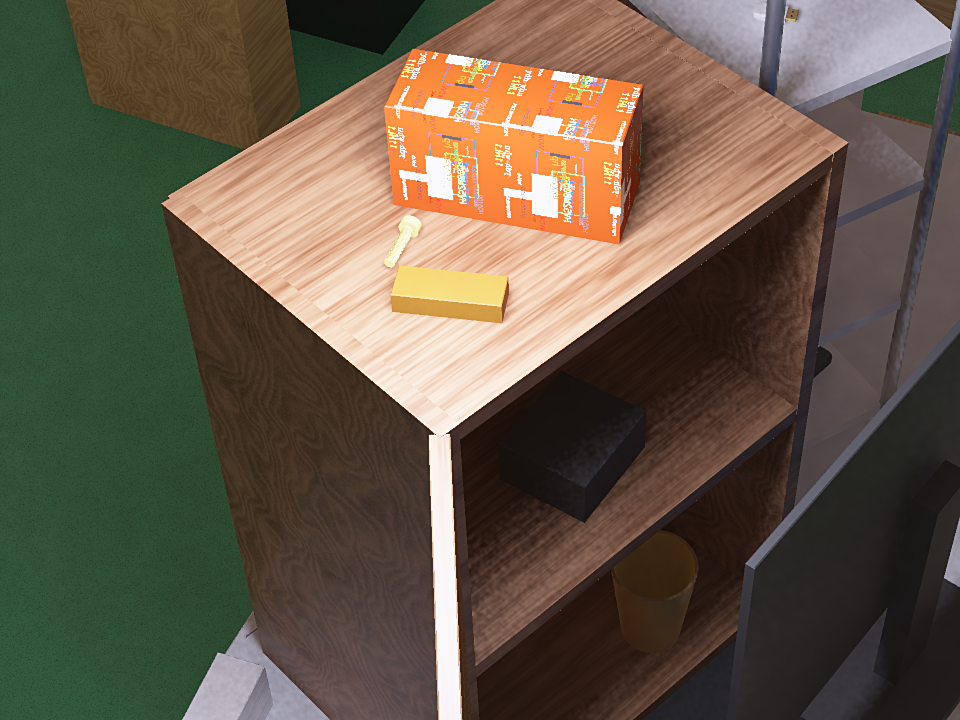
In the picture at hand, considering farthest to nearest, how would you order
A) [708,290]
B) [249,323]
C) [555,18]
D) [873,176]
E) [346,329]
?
[873,176]
[708,290]
[555,18]
[249,323]
[346,329]

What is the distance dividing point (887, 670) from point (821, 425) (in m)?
0.312

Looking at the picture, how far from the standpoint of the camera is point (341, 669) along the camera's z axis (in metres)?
1.656

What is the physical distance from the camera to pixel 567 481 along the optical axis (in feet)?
4.929

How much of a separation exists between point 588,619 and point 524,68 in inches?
27.03

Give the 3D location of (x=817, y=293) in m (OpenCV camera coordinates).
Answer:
(0.272, -0.054, 1.499)

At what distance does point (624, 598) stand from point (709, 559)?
166 mm

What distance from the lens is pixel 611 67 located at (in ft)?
4.781

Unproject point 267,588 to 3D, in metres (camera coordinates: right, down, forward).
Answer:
(-0.194, 0.208, 1.695)

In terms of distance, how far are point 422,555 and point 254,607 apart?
0.453 m

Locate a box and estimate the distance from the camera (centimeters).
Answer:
[572, 445], 152.2 centimeters

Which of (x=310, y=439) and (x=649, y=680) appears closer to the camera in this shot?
(x=310, y=439)

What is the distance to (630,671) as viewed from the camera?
1.776m

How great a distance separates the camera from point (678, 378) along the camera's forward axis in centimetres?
163.0

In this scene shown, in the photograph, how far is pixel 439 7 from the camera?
3844 millimetres

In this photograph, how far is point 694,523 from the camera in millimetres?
1853

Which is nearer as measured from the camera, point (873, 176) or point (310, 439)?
point (310, 439)

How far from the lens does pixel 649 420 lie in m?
1.600

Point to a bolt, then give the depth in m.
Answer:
[407,232], 1.328 m
